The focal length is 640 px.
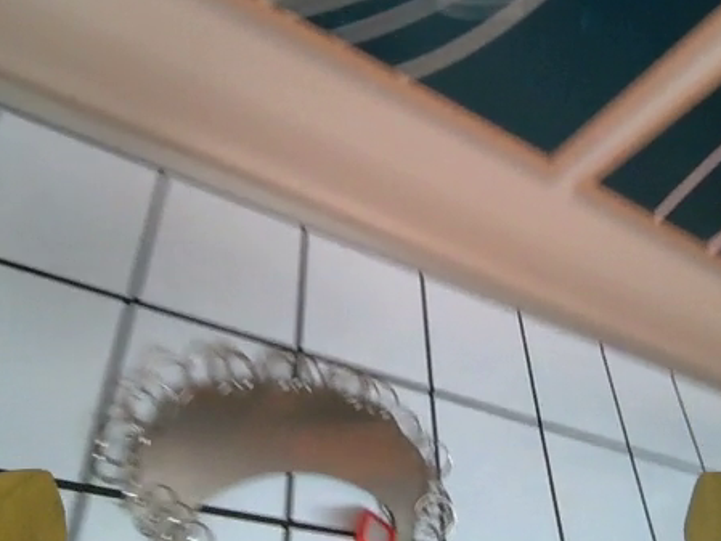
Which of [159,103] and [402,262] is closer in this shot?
[159,103]

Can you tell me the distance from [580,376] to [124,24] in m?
0.425

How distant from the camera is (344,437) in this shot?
14.31 inches

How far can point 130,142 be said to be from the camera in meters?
0.399

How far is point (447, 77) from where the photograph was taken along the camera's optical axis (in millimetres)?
399

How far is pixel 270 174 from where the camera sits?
449 millimetres

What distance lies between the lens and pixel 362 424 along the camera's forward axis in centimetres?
37.4

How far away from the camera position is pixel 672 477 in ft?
1.703

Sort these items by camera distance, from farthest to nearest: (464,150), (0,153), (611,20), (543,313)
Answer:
1. (543,313)
2. (464,150)
3. (611,20)
4. (0,153)

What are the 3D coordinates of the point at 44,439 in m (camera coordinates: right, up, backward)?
(-0.139, -0.074, -0.279)

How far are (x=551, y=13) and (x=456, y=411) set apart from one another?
255 mm

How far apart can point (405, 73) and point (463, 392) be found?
8.53 inches

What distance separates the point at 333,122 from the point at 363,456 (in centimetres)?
21.5

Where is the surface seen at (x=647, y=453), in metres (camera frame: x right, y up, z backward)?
(0.237, -0.151, -0.519)

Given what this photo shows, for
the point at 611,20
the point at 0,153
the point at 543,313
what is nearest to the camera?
the point at 0,153

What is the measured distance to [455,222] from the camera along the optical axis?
0.499 m

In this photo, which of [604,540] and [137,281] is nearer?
[137,281]

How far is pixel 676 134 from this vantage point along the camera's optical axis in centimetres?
43.5

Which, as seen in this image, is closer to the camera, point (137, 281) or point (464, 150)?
point (137, 281)

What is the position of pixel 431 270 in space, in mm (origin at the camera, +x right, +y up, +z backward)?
(55, 0, -493)

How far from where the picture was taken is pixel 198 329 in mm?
351

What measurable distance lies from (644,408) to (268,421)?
14.48 inches

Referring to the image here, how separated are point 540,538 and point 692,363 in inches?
13.38
